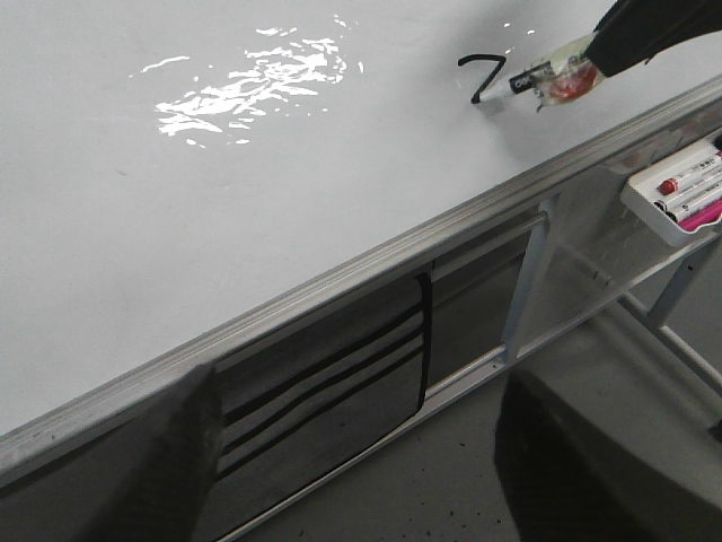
What's the range from the camera to the point at x=359, y=515, in cm? Round it.
approx. 104 cm
Which of the two, the point at x=484, y=404 or the point at x=385, y=263, is further from the camera?
the point at x=484, y=404
Tell me the distance from the viewpoint to the point at x=335, y=363. Measure in cm. Round it.
approx. 48 cm
